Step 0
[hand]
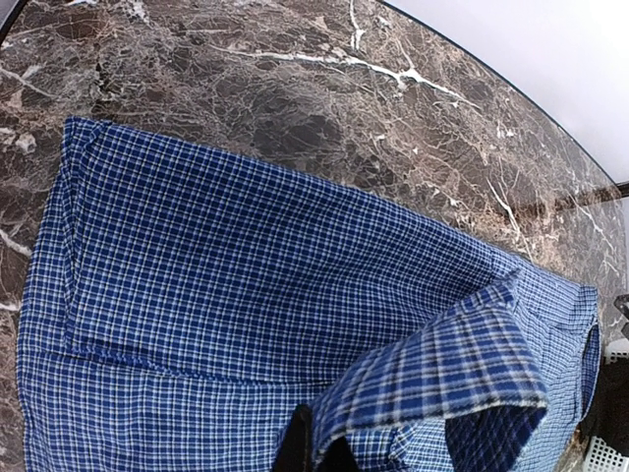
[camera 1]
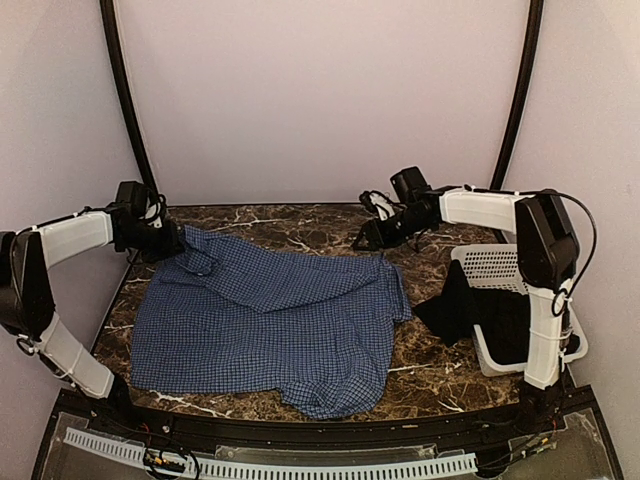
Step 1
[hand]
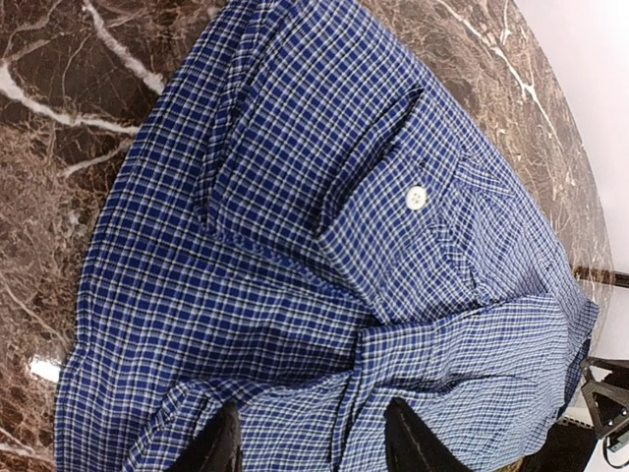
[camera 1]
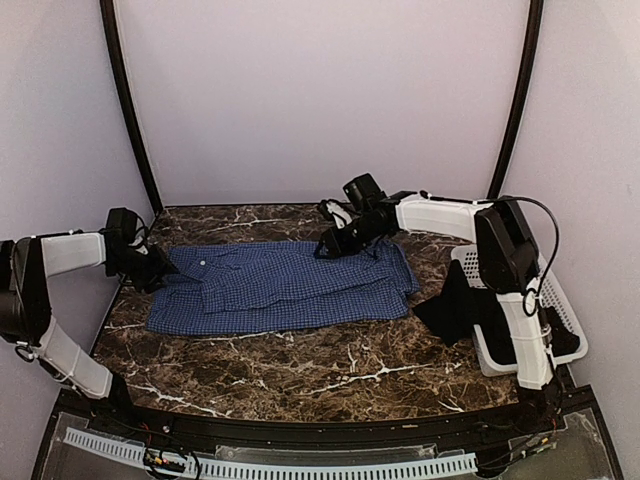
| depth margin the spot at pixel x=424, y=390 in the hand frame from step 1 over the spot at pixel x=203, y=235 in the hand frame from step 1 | 6.7 centimetres. |
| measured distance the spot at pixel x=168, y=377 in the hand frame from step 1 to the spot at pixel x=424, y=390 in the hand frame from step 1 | 16.0 centimetres. |
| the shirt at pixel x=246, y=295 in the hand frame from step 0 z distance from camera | 19.6 centimetres. |
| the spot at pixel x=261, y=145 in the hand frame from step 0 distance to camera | 22.2 centimetres. |
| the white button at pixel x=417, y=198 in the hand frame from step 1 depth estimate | 16.8 centimetres. |
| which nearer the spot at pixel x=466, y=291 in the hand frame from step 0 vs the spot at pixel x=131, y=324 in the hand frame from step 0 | The spot at pixel x=131, y=324 in the hand frame from step 0. |
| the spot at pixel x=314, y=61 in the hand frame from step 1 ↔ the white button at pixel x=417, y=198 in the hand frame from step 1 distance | 8.5 centimetres. |
